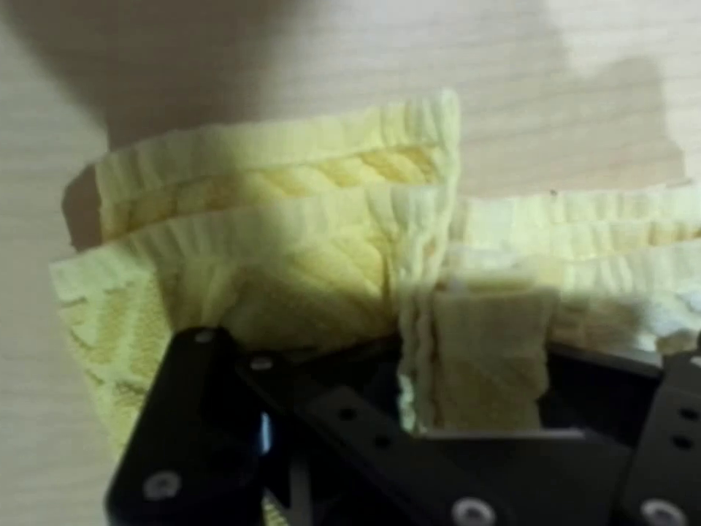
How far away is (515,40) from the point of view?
0.142 metres

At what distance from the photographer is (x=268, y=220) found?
13.2 centimetres

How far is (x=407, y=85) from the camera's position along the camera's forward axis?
0.469 ft

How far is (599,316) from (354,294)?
6.4 cm

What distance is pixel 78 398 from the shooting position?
0.163 metres

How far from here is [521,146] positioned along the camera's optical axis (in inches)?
5.93

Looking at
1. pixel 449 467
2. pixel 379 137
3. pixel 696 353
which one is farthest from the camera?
pixel 379 137

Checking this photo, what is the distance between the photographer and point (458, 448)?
0.299ft

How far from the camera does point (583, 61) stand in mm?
145

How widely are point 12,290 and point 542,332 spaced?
0.472ft

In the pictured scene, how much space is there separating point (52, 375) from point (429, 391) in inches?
4.44

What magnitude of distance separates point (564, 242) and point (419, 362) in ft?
0.180

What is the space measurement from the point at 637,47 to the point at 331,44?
0.082 metres

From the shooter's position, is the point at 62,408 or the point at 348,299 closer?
the point at 348,299

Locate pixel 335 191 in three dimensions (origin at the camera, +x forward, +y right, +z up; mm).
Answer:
(135, -4, 18)

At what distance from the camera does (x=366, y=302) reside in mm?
136

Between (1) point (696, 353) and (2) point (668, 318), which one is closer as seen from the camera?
(1) point (696, 353)

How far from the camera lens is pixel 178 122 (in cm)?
14.1

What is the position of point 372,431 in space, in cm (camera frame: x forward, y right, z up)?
(8.6, 0.3, -2.7)

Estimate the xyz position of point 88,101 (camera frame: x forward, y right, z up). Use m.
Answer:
(0.137, -0.068, 0.042)

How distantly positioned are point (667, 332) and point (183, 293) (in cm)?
12.6

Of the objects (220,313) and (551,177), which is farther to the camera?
(551,177)

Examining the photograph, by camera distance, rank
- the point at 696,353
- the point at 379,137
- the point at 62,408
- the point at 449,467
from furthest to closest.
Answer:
the point at 62,408, the point at 379,137, the point at 696,353, the point at 449,467
